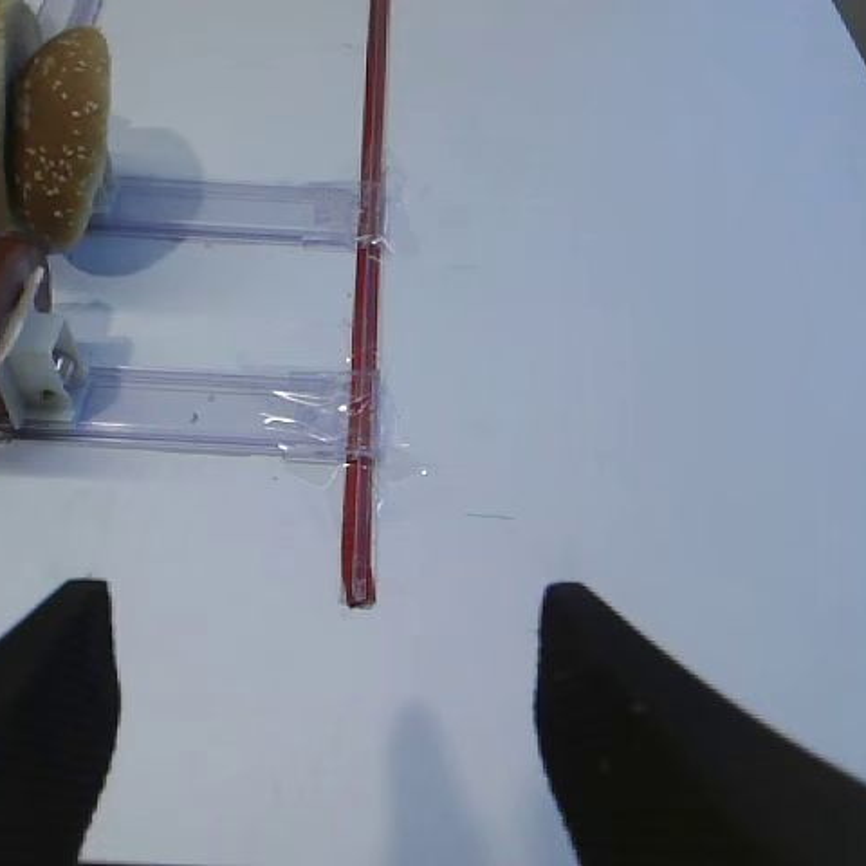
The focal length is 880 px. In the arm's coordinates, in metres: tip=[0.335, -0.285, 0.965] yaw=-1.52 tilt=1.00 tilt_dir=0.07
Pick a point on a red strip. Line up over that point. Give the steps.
Red strip: pixel (368, 271)
Going straight down, the gripper lands at: (337, 857)
Offset right in the picture ≈ 0.015 m
Offset up in the picture ≈ 0.235 m
Picture right, in the arm's axes = (cos(yaw), sin(yaw)) = (cos(-1.52), sin(-1.52)) = (0.051, -0.999)
Picture up, in the arm's axes = (-sin(yaw), cos(yaw)) = (0.999, 0.051)
Move = offset right * picture right + offset up * picture up = 0.015 * (0.051, -0.999) + 0.235 * (0.999, 0.051) = (0.236, -0.003) m
New position = tip + move = (0.335, -0.285) + (0.236, -0.003) = (0.571, -0.288) m
Length of the move = sqrt(0.236^2 + (-0.003)^2) = 0.236 m
Already lined up (within 0.02 m)? 0.236 >= 0.02, so no
